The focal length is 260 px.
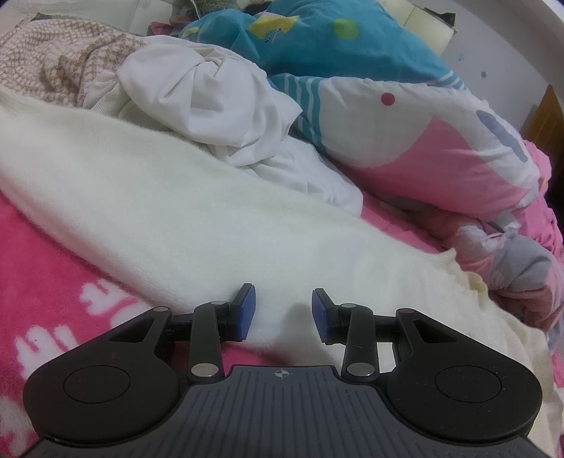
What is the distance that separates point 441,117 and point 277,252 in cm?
32.0

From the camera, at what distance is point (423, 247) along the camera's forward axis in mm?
400

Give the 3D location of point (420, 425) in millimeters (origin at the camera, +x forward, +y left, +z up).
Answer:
(40, -29, -41)

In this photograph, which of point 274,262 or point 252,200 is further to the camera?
point 252,200

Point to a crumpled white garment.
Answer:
(219, 105)

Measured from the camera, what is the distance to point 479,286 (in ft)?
1.099

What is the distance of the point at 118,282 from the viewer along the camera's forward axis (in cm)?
11.5

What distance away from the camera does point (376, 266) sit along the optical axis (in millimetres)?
243

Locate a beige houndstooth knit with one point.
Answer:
[53, 59]

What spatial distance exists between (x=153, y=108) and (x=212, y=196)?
91mm

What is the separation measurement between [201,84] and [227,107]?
3.7 centimetres

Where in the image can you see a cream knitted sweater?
[169,218]

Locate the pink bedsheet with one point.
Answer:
[53,299]

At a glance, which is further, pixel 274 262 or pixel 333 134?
pixel 333 134

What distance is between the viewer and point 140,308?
111mm

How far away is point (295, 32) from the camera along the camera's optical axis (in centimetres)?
36.9

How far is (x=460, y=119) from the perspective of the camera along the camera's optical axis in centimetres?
30.3

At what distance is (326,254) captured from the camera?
8.47 inches

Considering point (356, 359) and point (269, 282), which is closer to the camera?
point (356, 359)

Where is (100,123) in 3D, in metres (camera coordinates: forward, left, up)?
(0.154, 0.140, 0.084)

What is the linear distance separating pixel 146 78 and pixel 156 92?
0.070 ft
